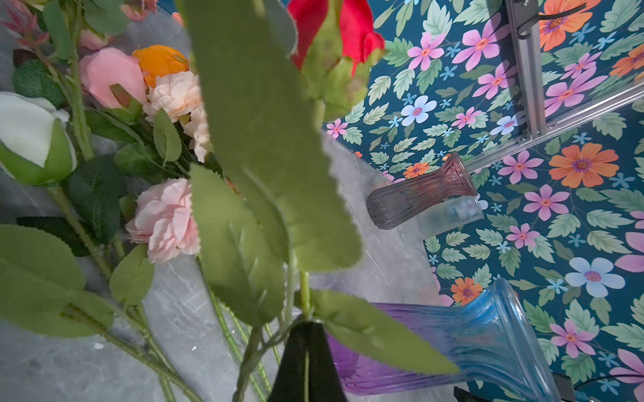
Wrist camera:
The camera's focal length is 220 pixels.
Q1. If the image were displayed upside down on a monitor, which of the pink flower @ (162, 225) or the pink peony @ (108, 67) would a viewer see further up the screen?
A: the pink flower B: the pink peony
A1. A

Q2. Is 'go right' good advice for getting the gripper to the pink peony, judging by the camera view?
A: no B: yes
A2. A

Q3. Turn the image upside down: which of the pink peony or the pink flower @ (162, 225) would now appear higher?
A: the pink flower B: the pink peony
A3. A

